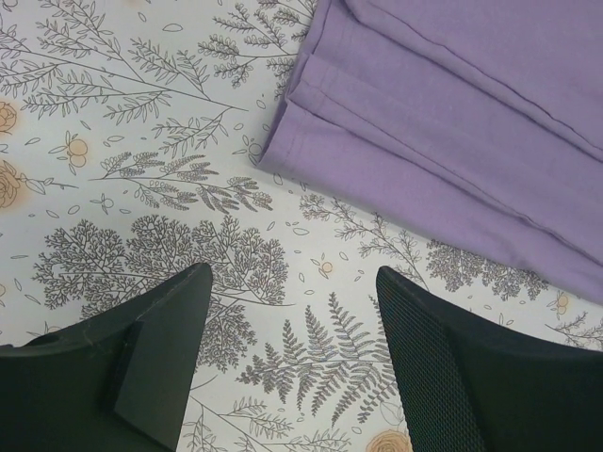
The approach depth from the fingertips to the cloth at <488, 159> is about 14cm.
The left-right offset of the cloth at <488, 159> with respect to the end effector is 15cm right.
